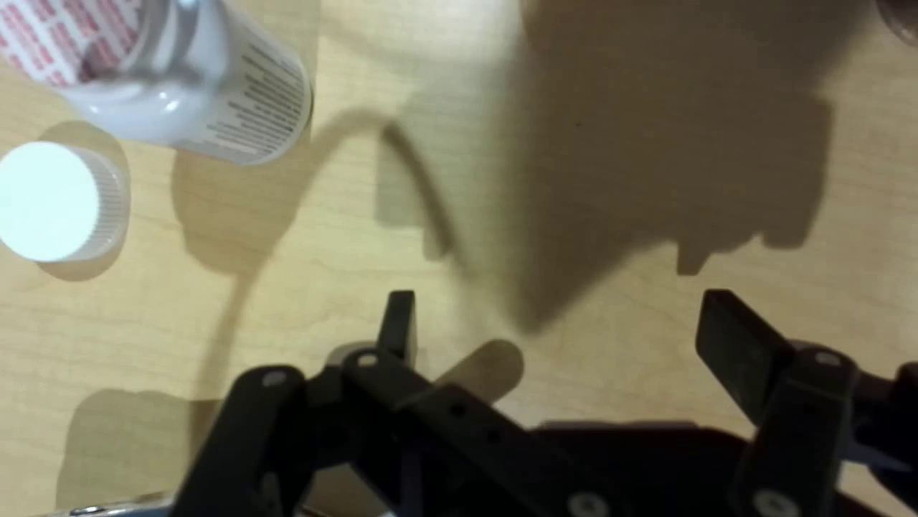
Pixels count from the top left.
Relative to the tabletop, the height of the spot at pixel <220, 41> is 6.2 cm.
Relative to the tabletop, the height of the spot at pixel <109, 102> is 7.9 cm.
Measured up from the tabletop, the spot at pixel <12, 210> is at 1.8 cm.
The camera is 19.8 cm above the tabletop.
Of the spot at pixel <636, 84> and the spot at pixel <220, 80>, the spot at pixel <636, 84> is lower.
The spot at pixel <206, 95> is 6.2 cm above the tabletop.
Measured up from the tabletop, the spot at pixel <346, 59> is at 0.0 cm.
